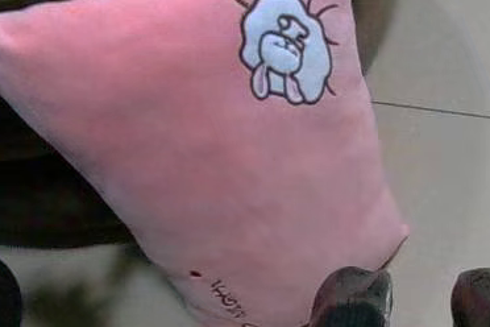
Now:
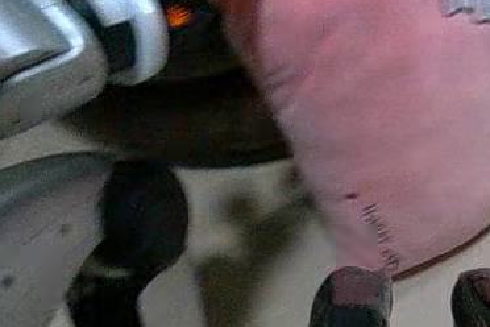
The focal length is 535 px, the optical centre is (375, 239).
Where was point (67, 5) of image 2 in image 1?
out of view
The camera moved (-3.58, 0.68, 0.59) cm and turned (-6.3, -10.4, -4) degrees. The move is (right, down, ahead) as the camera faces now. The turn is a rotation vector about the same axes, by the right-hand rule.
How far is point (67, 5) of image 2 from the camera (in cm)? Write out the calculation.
Match in image 1: out of view, so can't triangulate
Estimated depth ≈ 23.8 cm
